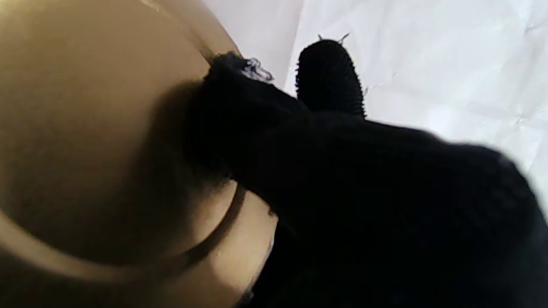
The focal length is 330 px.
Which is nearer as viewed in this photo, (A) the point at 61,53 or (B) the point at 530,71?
(A) the point at 61,53

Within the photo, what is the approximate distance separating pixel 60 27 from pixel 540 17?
291 millimetres

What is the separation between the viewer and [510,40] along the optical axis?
0.24 m

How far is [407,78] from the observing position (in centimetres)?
24.3

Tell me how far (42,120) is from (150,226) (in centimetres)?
3.3

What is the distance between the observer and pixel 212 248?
89mm

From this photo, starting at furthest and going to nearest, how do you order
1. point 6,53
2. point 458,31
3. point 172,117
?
point 458,31 > point 172,117 > point 6,53

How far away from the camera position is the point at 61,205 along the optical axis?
2.57 inches

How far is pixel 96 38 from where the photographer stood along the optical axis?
7.7 cm

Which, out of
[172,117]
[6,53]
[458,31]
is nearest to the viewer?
[6,53]

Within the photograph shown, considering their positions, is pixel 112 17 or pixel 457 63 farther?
pixel 457 63

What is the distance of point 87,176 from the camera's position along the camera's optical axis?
7.0 centimetres

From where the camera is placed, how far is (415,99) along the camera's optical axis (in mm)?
246

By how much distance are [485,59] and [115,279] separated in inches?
10.53

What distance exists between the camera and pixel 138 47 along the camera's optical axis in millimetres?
84

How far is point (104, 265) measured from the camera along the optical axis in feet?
0.23

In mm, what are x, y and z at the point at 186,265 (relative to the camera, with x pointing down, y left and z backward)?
(28, 22, -82)

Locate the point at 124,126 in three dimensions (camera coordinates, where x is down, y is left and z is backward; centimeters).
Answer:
(-0.7, 3.6, -7.9)

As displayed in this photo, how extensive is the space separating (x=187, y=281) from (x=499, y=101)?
257 millimetres

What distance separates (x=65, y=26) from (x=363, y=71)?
0.679 feet

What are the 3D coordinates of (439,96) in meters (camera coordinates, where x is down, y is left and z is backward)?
(-0.042, -0.120, -0.245)

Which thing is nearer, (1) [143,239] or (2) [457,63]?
(1) [143,239]
